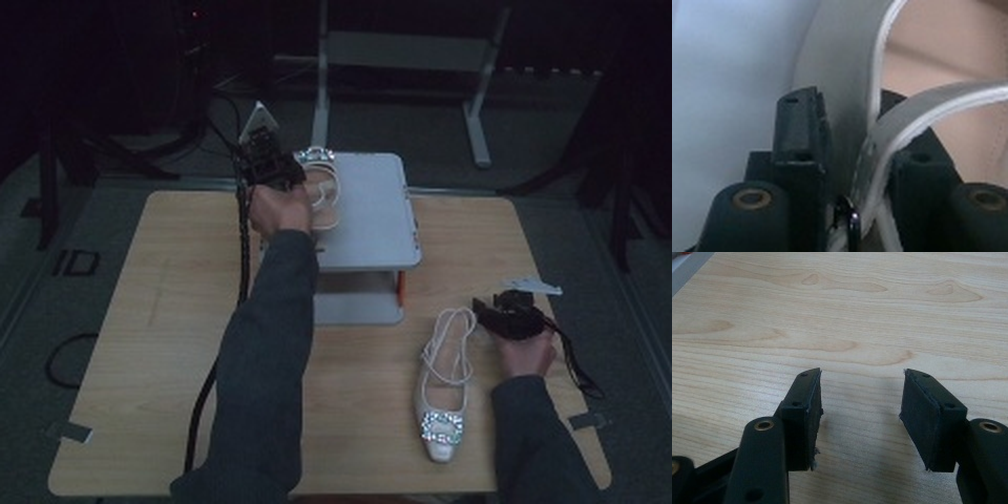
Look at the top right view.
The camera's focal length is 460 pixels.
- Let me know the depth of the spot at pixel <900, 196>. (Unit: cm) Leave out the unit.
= 8.2
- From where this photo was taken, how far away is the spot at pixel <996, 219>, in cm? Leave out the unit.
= 7.1
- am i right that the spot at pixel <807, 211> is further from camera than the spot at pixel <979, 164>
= no
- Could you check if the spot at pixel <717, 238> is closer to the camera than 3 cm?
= no
